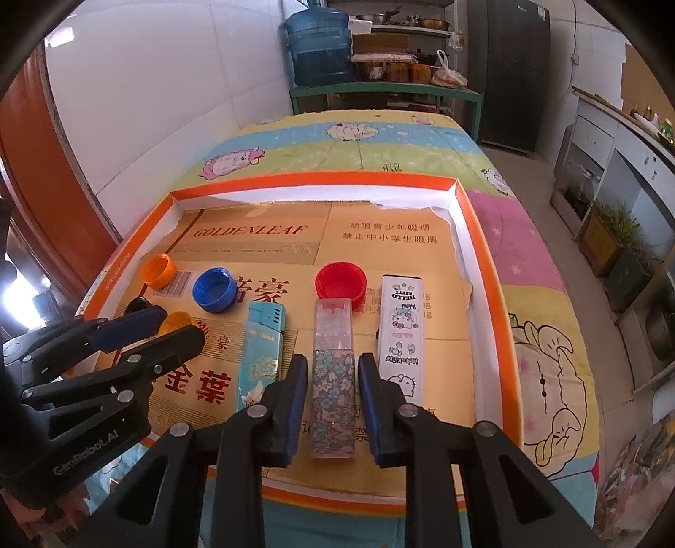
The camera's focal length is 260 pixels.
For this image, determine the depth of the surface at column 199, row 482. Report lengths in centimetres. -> approximately 5.4 centimetres
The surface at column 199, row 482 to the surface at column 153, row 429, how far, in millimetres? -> approximately 101 millimetres
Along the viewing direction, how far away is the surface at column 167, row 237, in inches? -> approximately 9.0 inches
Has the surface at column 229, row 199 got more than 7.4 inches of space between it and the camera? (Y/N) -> Y
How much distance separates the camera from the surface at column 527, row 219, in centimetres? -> approximately 20.6 centimetres
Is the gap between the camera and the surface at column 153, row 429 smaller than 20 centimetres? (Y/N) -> Y
